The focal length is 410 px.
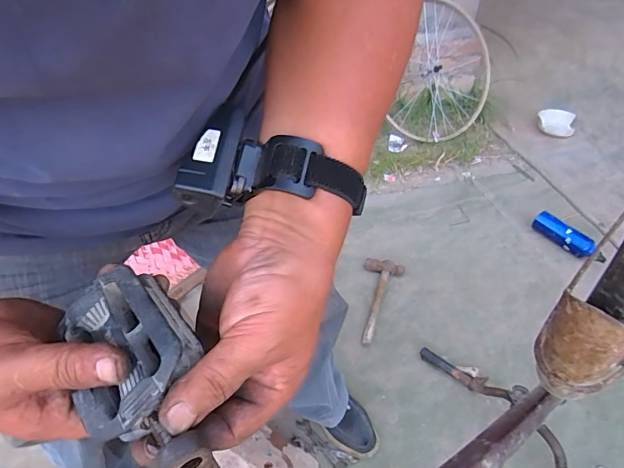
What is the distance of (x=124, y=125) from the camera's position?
0.216 meters

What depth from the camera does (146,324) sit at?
22.0 centimetres

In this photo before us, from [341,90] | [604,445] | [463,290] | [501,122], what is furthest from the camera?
[501,122]

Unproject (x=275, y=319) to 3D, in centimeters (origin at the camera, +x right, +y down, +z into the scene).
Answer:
(-1.9, 4.5, 21.1)

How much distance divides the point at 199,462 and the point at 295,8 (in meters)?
0.267

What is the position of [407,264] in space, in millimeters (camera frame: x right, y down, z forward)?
(309, 102, 1294)

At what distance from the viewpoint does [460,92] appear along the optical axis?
1.984 m

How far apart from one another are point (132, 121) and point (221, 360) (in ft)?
0.423

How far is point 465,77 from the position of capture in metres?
2.024

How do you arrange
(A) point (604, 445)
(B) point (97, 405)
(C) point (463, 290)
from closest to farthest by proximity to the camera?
(B) point (97, 405)
(A) point (604, 445)
(C) point (463, 290)

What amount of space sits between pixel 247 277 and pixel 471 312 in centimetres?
104.8

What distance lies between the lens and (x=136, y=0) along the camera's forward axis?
154 millimetres

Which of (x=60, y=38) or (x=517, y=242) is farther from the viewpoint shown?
(x=517, y=242)

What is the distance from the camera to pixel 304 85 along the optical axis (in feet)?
0.847

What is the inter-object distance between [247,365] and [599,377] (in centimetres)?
28.1

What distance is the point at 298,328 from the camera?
217mm

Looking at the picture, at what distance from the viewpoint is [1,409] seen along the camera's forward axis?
0.671ft

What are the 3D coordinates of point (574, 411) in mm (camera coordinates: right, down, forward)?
(621, 420, 911)

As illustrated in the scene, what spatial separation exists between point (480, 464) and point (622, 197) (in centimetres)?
142.9

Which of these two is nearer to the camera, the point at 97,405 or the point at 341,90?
the point at 97,405

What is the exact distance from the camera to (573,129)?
1.809 metres

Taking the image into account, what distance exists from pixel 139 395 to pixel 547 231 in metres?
1.427

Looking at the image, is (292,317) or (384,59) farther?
(384,59)
